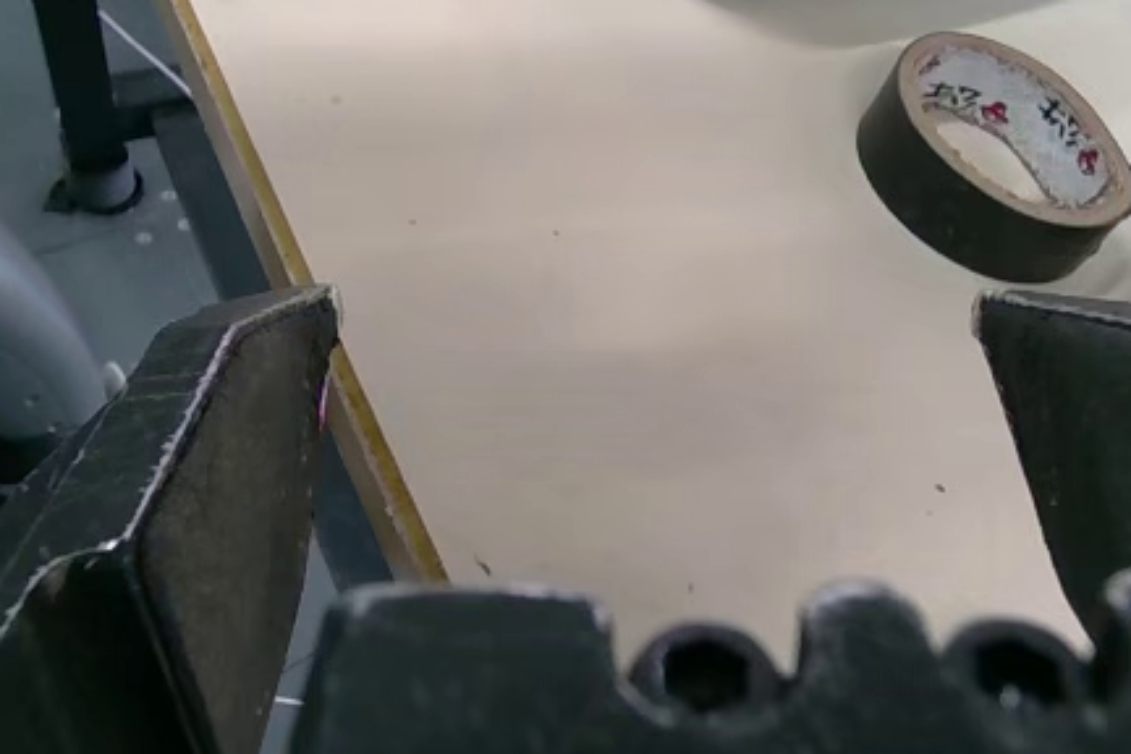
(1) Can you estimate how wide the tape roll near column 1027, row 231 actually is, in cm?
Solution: 5.3 cm.
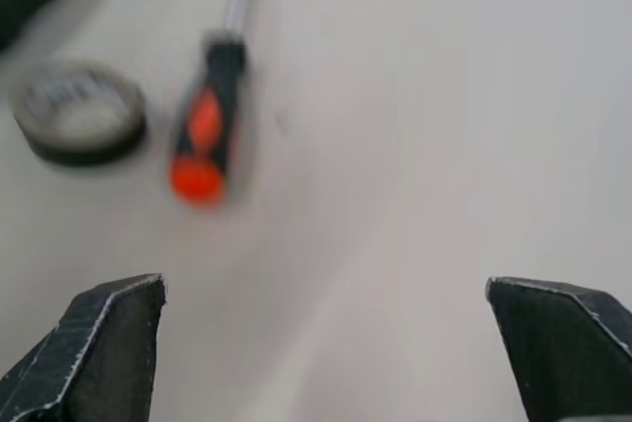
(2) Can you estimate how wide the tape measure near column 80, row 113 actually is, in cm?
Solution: 5.2 cm.
